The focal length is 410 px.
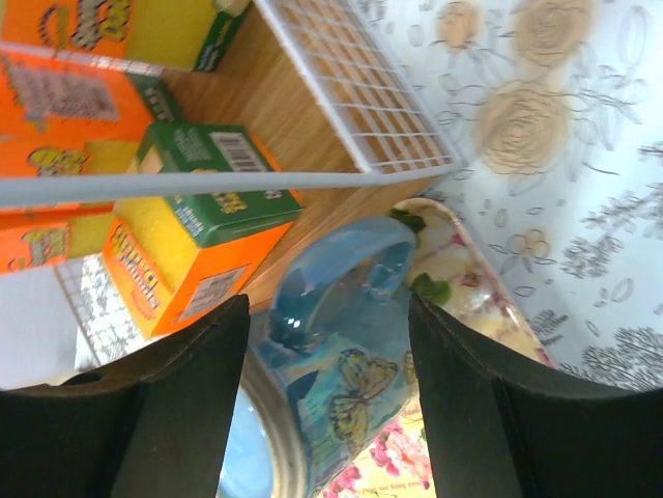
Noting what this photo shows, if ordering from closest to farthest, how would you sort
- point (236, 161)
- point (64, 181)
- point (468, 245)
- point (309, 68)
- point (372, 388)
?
point (64, 181), point (309, 68), point (372, 388), point (468, 245), point (236, 161)

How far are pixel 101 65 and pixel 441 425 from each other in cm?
29.9

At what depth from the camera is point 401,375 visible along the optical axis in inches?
6.93

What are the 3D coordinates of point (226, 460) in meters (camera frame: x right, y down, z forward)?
(-0.039, 0.076, 0.150)

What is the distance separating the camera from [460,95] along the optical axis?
0.189m

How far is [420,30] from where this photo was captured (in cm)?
19.3

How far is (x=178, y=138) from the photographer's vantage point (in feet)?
0.701

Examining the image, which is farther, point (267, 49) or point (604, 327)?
point (267, 49)

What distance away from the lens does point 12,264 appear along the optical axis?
0.293 m

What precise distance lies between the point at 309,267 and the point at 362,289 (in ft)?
0.143

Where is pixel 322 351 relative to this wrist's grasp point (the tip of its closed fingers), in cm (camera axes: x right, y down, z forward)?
(-0.2, 1.7, 0.2)

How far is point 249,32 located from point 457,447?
0.793ft

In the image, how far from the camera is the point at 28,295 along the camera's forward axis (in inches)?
20.18

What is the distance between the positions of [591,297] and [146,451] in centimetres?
18.0

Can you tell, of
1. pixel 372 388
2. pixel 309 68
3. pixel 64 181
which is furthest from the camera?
pixel 372 388

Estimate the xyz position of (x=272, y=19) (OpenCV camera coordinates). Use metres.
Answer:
(-0.021, -0.084, 0.144)

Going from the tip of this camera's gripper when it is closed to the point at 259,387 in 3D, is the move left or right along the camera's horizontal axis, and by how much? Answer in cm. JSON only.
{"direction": "left", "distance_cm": 2.2}

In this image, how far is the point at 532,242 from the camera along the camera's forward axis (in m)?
0.185

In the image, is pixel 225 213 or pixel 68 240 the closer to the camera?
pixel 225 213

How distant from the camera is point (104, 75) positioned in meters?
0.265

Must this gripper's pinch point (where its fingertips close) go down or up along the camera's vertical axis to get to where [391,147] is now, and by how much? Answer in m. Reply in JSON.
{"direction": "up", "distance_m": 0.061}

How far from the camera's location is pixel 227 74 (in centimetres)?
25.8

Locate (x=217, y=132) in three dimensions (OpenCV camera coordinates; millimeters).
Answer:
(-66, -70, 235)

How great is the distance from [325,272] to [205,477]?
7.2 centimetres

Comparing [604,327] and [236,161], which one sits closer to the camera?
[604,327]

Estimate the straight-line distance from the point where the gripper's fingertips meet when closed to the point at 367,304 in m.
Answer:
0.035

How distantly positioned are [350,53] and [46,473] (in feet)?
0.601
